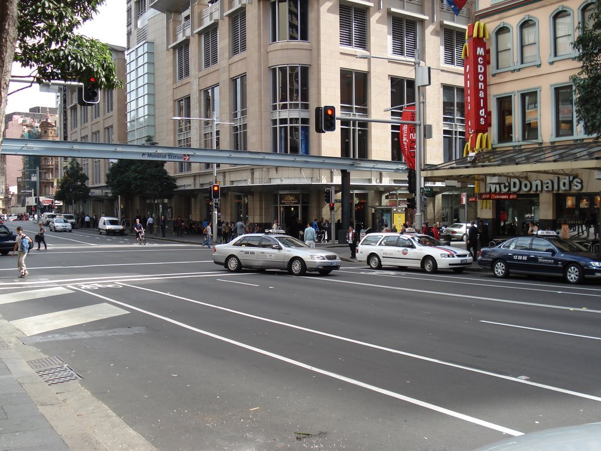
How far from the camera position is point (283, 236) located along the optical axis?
851 inches

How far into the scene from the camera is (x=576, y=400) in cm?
624

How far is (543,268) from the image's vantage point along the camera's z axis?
18.5 m

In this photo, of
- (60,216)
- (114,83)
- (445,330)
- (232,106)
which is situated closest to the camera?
(445,330)

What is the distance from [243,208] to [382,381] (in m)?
40.6

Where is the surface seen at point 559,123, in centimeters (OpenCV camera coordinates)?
(1141, -452, 2520)

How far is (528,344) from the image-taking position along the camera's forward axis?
904cm

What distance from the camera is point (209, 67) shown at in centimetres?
4981

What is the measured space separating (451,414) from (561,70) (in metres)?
23.0

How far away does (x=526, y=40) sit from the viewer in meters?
26.2

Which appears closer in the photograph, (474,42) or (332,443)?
(332,443)

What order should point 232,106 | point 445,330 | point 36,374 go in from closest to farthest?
point 36,374
point 445,330
point 232,106

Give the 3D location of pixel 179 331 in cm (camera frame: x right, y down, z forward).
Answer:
(-218, 191, 1028)

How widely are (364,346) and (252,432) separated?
380 centimetres

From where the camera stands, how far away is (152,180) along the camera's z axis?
169 ft

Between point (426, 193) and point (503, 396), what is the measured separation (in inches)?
1249

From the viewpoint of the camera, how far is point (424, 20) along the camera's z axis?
47.1 m

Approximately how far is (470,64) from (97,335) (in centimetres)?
2290

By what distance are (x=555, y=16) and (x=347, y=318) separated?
20168 mm

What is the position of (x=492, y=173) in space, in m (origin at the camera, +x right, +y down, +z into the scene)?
(7.73, -2.09, 22.95)

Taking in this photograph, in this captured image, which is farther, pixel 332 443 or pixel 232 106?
pixel 232 106

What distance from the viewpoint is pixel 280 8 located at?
42.7m

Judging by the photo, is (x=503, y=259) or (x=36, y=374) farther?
(x=503, y=259)
